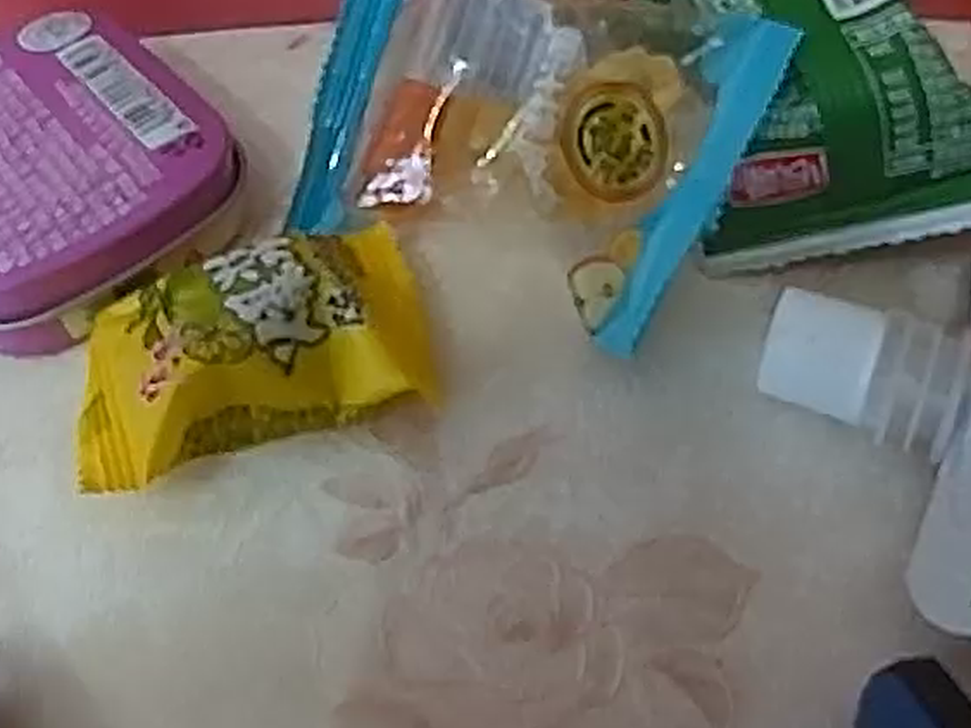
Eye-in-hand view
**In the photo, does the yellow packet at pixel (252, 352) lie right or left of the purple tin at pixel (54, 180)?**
right

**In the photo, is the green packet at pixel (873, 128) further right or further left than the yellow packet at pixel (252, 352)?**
right

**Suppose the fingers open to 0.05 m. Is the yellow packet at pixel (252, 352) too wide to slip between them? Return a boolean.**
False

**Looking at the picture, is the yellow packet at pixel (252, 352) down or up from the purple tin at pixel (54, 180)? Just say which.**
down

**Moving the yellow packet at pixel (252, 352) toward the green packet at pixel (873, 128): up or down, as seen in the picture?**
up

